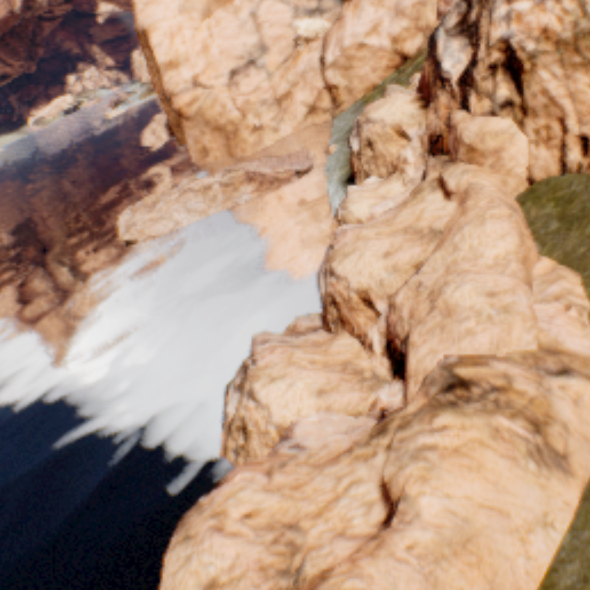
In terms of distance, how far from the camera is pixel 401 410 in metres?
16.0

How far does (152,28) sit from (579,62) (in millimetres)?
47690

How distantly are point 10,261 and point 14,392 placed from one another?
25.5m

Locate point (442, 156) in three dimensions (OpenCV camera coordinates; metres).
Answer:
(5.88, -5.58, 28.13)

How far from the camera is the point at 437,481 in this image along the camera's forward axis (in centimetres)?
1317

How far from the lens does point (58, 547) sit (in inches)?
973

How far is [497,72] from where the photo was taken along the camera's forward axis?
2532 centimetres

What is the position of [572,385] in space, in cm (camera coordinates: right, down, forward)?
(598, 184, 1572)

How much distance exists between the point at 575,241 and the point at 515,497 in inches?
393

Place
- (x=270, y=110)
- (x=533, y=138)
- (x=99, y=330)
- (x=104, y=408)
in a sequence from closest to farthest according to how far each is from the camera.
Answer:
(x=533, y=138), (x=104, y=408), (x=99, y=330), (x=270, y=110)

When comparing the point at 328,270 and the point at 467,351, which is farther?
the point at 328,270

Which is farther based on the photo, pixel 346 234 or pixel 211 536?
pixel 346 234

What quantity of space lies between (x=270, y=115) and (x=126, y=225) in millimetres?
16170

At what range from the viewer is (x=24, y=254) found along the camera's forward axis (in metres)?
59.5

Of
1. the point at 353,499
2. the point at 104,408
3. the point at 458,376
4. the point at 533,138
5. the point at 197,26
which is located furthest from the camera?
the point at 197,26

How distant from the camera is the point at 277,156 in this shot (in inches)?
2083

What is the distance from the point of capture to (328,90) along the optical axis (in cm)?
5567

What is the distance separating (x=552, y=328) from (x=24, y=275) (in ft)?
145

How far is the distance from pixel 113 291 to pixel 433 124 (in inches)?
849

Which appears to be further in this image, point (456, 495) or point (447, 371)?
point (447, 371)

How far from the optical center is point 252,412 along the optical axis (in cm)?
2296

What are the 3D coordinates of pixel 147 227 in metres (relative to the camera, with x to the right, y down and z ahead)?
(-9.28, -4.72, 48.29)

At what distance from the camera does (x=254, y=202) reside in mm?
45725
